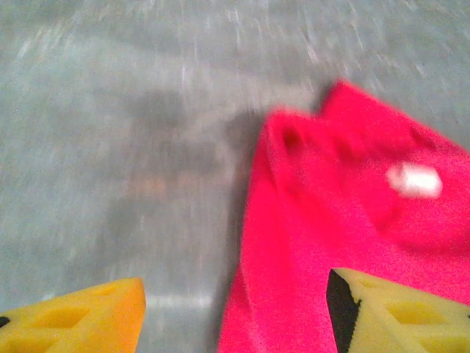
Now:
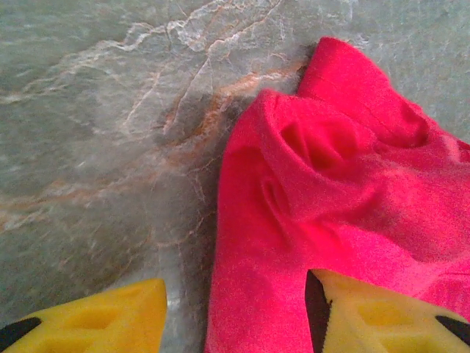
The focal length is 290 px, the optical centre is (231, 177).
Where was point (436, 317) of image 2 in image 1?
on the gripper
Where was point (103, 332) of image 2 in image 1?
on the gripper
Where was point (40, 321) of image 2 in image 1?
on the gripper
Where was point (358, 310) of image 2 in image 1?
on the gripper
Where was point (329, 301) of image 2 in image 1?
on the gripper
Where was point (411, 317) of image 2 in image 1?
on the gripper
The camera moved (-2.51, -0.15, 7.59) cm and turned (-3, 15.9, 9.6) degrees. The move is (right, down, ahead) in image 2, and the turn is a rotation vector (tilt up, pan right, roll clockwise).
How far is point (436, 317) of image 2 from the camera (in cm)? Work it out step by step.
Same point in image 1: it moves with the camera, so can't triangulate
Estimated depth: about 6.1 cm
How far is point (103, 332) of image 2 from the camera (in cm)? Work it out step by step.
Same point in image 1: it moves with the camera, so can't triangulate
Estimated depth: about 5.9 cm
